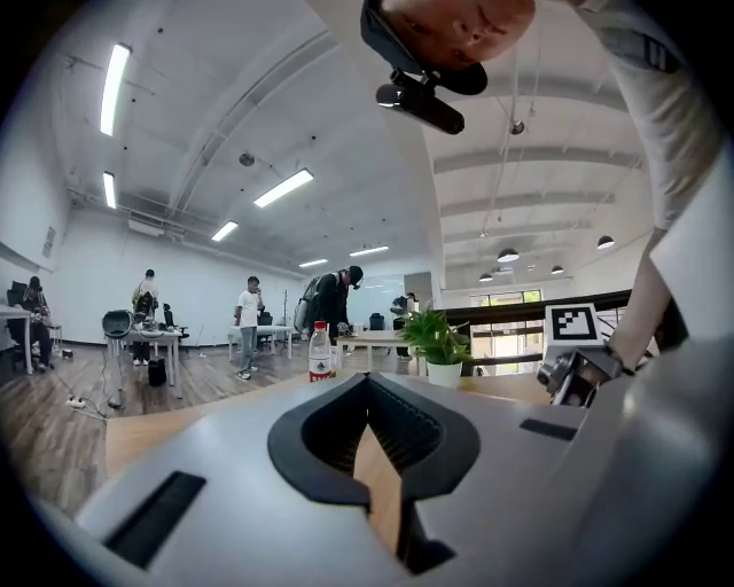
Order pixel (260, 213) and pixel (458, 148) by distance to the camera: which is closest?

pixel (458, 148)

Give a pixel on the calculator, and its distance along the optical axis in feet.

I can't find the calculator in this picture.

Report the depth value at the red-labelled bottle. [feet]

around 1.5 feet

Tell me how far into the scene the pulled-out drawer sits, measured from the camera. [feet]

This photo doesn't show any pulled-out drawer.

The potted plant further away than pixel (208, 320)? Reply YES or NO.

NO

